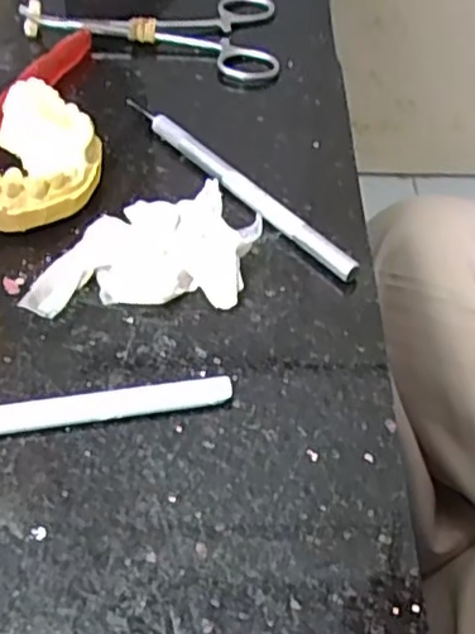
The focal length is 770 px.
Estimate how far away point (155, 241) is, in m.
0.268
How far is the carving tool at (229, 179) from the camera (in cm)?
30.1
